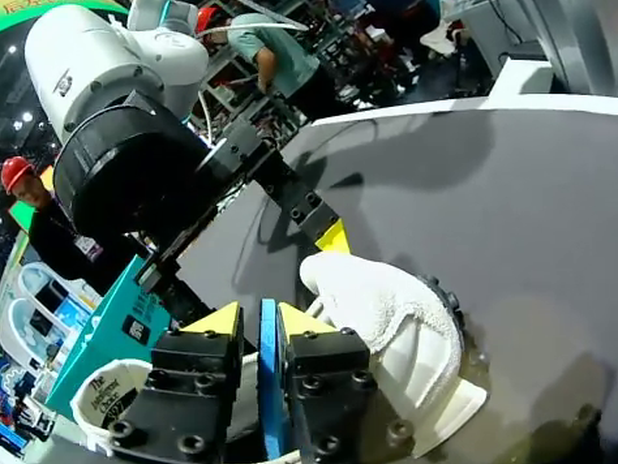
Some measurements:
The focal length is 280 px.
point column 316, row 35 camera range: 78.8 in
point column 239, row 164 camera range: 5.7 in
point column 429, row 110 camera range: 14.9 in
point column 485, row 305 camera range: 6.1 in
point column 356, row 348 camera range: 3.2 in
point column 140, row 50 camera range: 7.7 in
